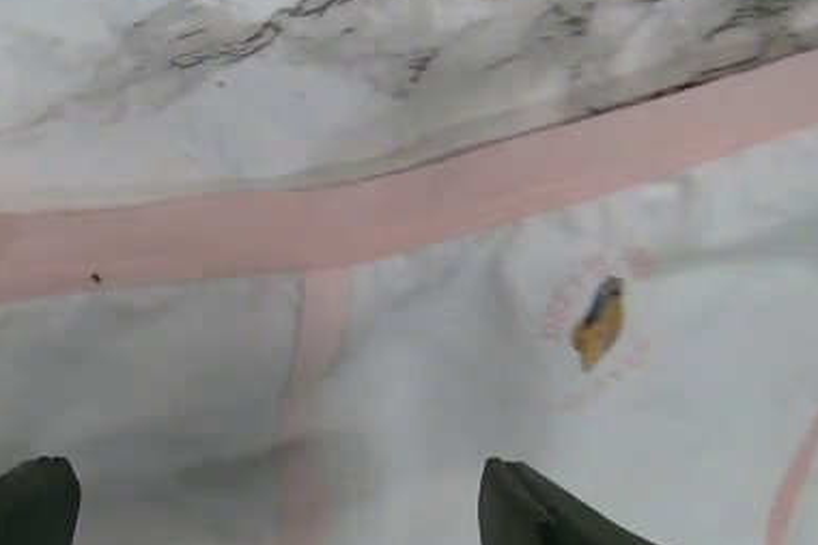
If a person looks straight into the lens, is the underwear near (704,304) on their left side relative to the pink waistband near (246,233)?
yes
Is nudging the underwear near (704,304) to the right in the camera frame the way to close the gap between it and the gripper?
no
